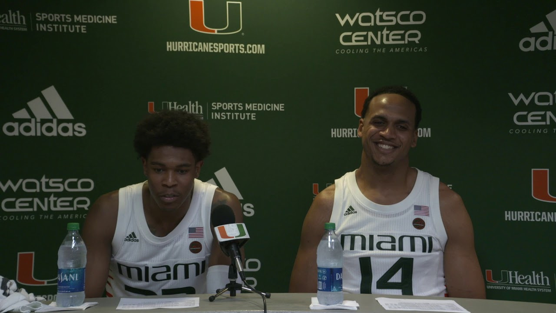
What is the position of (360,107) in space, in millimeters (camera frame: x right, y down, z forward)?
(560, -336, 3205)

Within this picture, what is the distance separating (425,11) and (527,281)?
74.9 inches

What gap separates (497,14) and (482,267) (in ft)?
5.52

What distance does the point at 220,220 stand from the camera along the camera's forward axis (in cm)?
155

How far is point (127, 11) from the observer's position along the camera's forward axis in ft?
10.2

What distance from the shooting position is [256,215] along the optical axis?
10.5 feet

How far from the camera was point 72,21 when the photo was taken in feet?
10.1

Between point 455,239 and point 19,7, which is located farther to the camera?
point 19,7

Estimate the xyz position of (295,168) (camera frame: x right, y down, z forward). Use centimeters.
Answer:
(12, 8, 321)

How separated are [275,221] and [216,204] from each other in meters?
0.94

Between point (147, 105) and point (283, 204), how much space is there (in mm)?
1128

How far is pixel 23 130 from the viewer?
302 centimetres

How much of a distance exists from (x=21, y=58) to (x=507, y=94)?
3.17 m

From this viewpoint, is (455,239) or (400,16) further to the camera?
(400,16)

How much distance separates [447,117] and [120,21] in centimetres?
226

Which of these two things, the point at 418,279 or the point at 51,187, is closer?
the point at 418,279

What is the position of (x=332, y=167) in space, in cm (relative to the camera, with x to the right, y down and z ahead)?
(37, 7, 321)

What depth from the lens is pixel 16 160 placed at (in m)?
3.00

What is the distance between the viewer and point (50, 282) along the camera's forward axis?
3.04 meters

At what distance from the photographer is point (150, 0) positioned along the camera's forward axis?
3137 millimetres

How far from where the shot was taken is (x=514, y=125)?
3119 mm
